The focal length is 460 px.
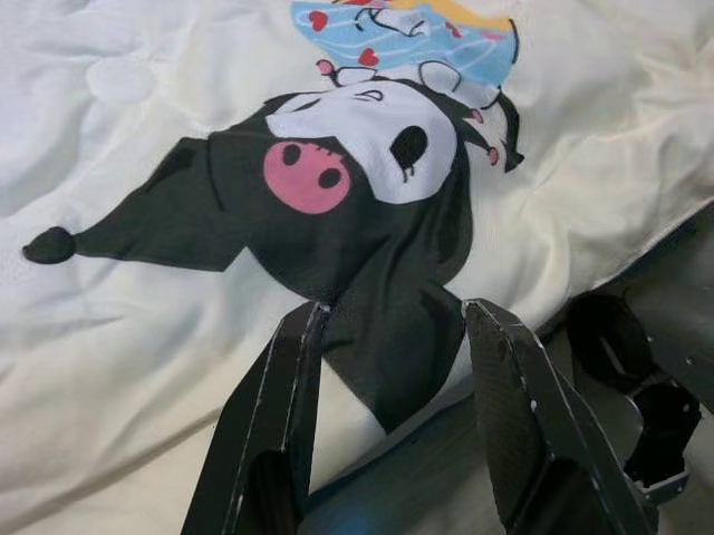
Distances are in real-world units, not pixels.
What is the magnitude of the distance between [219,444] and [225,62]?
0.274m

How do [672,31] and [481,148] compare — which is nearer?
[481,148]

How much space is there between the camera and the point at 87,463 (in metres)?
0.169

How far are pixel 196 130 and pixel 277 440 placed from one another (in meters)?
0.220

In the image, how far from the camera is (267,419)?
0.237ft

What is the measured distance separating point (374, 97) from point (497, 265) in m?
0.115

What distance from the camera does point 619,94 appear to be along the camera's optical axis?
341 millimetres

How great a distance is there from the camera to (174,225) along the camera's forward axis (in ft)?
0.678

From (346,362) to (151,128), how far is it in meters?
0.167

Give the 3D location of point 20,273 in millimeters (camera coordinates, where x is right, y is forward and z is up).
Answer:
(-144, 192, -1)

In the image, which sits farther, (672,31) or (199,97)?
(672,31)

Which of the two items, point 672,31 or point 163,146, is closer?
point 163,146

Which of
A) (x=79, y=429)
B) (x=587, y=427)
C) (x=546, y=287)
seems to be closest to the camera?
(x=587, y=427)

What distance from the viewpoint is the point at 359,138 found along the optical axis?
0.221 m

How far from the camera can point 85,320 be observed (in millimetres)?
188

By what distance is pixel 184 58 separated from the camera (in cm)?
28.3

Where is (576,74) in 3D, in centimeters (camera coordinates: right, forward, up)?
(16.0, 33.9, 14.8)

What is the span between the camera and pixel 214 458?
2.64 inches

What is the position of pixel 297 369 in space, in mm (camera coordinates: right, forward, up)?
(-11, 81, -18)

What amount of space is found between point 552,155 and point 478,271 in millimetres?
114

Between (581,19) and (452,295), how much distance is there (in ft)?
0.958

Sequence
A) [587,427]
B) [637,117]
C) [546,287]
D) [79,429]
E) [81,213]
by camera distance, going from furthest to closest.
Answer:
[637,117] → [546,287] → [81,213] → [79,429] → [587,427]

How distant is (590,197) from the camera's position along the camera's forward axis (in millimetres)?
293
